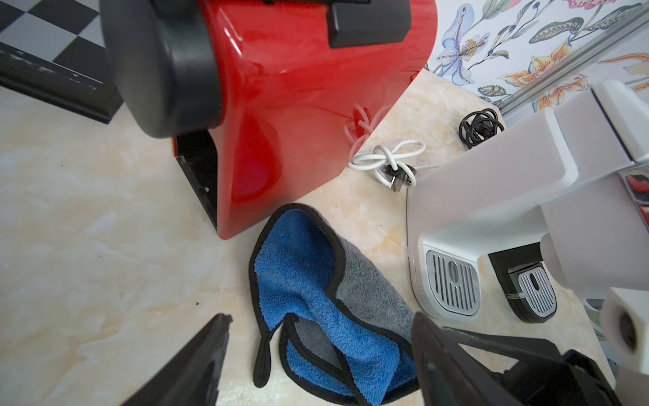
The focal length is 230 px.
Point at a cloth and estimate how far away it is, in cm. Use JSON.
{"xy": [350, 308], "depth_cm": 17.0}
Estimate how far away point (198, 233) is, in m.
0.226
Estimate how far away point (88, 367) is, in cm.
16.4
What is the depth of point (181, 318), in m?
0.196
